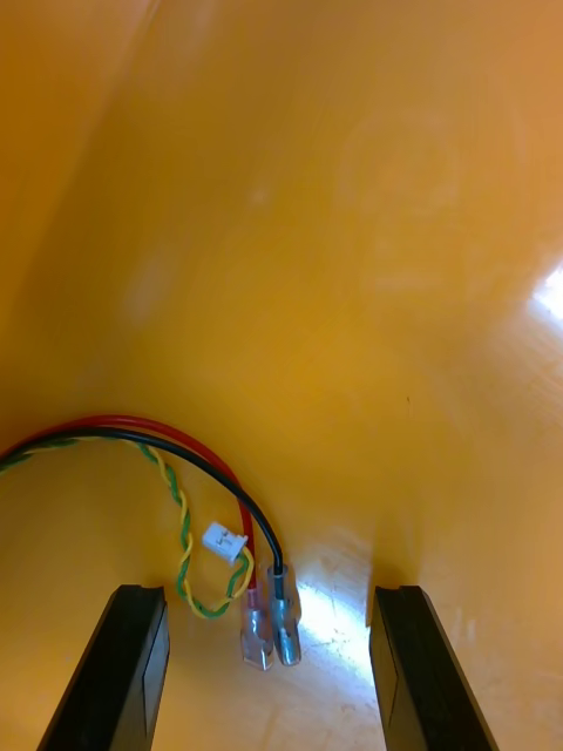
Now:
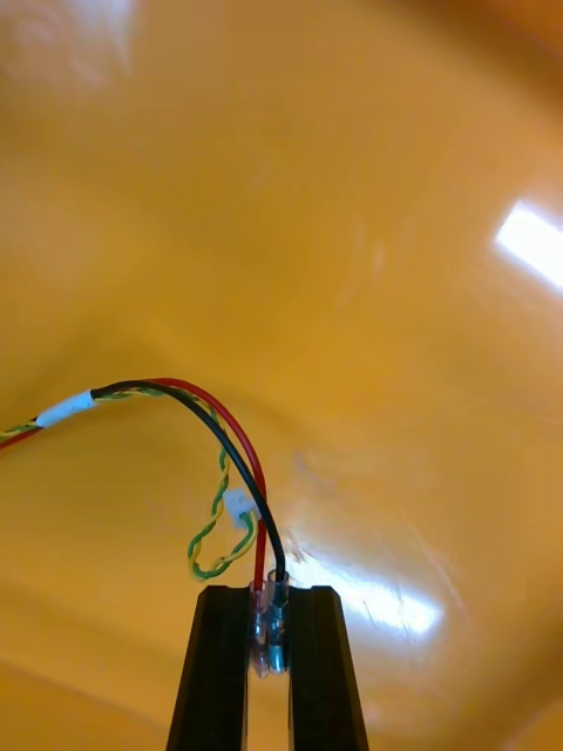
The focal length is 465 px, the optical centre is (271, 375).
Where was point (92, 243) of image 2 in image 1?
[392, 433]
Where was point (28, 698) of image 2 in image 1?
out of view
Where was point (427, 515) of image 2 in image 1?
out of view
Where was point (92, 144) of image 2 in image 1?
[435, 314]
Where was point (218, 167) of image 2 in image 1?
out of view
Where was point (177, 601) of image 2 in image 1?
out of view
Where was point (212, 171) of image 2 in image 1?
out of view
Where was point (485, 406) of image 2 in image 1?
out of view
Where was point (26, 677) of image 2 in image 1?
out of view
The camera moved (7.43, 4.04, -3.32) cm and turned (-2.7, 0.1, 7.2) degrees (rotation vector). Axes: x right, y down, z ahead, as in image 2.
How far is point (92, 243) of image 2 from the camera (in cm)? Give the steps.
In image 1: (392, 433)
Lens distortion: small
Without the rotation = (392, 433) rotated by (2.7, -0.1, -7.2) degrees = (396, 395)
Parallax in x = 396 - 92 = 304 px
Pixels from centre = 396 - 271 = 125 px
Depth = (focal length * move right - pixels from centre * move ahead) / parallax = (465 * 7.43 - 125 * (-3.32)) / 304 = (3454.95 - (-415)) / 304 = 3869.95 / 304 = 12.7 cm
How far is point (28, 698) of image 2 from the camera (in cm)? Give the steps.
In image 1: out of view, so can't triangulate
Depth by eye ~ 18.4 cm
